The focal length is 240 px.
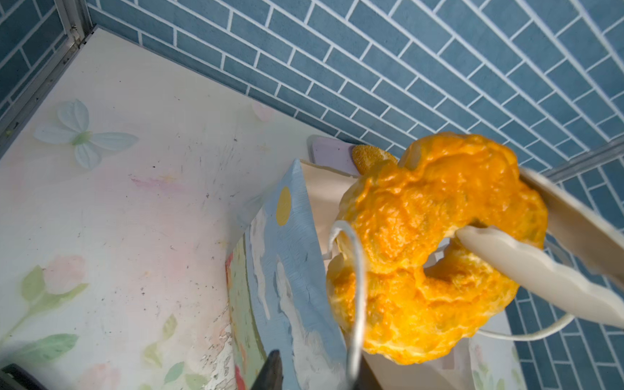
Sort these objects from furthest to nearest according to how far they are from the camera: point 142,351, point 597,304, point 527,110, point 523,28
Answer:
point 527,110 > point 523,28 > point 142,351 > point 597,304

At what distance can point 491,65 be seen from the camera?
501mm

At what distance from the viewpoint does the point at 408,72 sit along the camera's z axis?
1.710ft

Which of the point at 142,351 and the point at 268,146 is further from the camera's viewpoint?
the point at 268,146

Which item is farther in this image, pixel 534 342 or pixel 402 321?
pixel 534 342

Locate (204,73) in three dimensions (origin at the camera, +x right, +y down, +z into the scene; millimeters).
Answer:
(-230, -239, 545)

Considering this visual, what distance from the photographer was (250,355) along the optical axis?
23.6 centimetres

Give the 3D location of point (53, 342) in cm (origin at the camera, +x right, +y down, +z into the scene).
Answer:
(-28.9, 15.3, 25.7)

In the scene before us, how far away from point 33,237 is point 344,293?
40.1 centimetres

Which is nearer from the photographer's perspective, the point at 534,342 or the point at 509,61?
the point at 509,61

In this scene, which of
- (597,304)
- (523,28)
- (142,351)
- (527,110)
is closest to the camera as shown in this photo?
(597,304)

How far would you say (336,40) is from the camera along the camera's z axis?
48.2 cm

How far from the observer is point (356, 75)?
533 mm

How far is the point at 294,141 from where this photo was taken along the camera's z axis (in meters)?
0.576

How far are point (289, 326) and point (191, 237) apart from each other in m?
0.289

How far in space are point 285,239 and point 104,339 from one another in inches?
11.39

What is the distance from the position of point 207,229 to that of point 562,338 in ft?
3.058

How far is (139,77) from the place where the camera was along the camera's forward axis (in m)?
0.468

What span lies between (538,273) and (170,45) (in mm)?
632

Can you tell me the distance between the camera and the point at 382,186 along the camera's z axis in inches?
4.29

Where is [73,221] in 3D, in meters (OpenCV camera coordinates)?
(-0.313, 0.033, 0.317)

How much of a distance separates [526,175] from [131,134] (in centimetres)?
50.2

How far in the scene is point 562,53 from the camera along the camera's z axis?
47.6 centimetres
